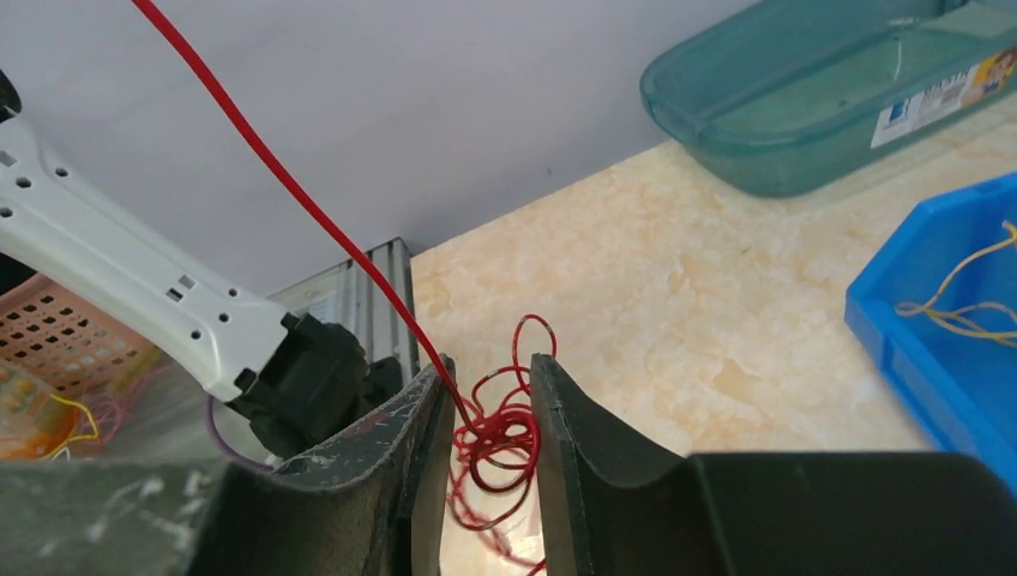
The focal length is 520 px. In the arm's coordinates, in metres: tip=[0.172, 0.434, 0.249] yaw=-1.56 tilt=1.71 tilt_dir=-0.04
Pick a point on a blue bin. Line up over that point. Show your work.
Blue bin: at (958, 216)
Where the gripper would land: below the picture
Error right in the picture ≈ 0.220 m
Error up in the picture ≈ 0.137 m
Picture right, in the arm's axes = (cos(yaw), sin(yaw)) = (cos(-1.56), sin(-1.56)) = (0.011, -1.000)
Picture up, in the arm's axes = (-sin(yaw), cos(yaw)) = (1.000, 0.011)
Move = error right × picture right + error up × picture up = 0.220 × (0.011, -1.000) + 0.137 × (1.000, 0.011) = (0.139, -0.218) m
Goal = tip + move = (0.172, 0.434) + (0.139, -0.218) = (0.311, 0.216) m
Length of the move = √(0.139² + (-0.218)²) = 0.259 m
Lined up to begin with (within 0.02 m)? 0.259 ≥ 0.02, so no
